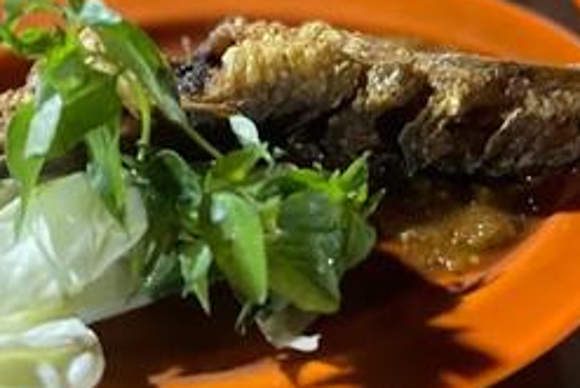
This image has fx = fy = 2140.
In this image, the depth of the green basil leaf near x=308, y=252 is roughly 65 centimetres.
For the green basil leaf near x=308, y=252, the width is 2 centimetres.
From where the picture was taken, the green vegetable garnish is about 66 centimetres away.
